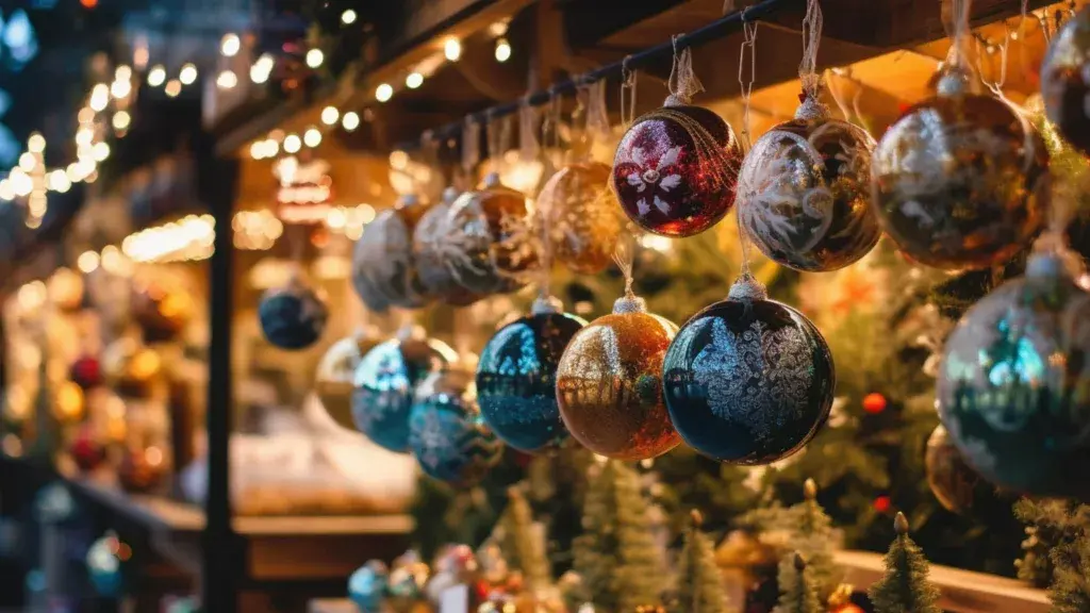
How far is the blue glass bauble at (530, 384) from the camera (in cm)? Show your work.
Edges: (547, 297), (522, 452)
Physical span: about 23.7 cm
Span in the image = sqrt((547 - 522)^2 + (452 - 297)^2) = 157 px
Focal length: about 1340 px
Distance from the camera = focal length * physical span / span in the image = 1340 * 23.7 / 157 = 202.3 cm
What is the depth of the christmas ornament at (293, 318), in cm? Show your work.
Edges: (295, 276), (295, 350)
Physical span: about 18.8 cm
Span in the image = 350 - 276 = 74 px
Distance from the camera = focal length * physical span / span in the image = 1340 * 18.8 / 74 = 340.4 cm
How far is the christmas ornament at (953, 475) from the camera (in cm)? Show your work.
Edges: (926, 442), (971, 507)
Physical span: about 11.8 cm
Span in the image = sqrt((971 - 926)^2 + (507 - 442)^2) = 79 px
Distance from the camera = focal length * physical span / span in the image = 1340 * 11.8 / 79 = 200.2 cm
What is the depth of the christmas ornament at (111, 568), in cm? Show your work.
Edges: (114, 532), (99, 594)
Physical span: about 29.1 cm
Span in the image = sqrt((114 - 99)^2 + (594 - 532)^2) = 64 px
Distance from the camera = focal length * physical span / span in the image = 1340 * 29.1 / 64 = 609.3 cm
